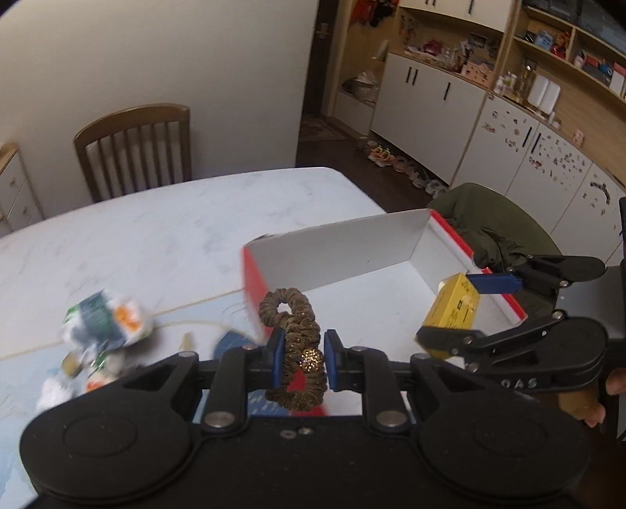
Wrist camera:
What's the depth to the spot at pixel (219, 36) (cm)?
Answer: 81.0 cm.
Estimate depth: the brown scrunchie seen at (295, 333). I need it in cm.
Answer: 15.5 cm.
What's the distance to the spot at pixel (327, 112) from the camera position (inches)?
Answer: 112.6 in.
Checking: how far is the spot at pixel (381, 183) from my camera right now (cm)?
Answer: 213.8 cm.
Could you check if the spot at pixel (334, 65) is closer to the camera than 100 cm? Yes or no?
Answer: No.
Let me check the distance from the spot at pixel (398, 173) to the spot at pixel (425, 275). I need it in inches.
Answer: 83.7 in.
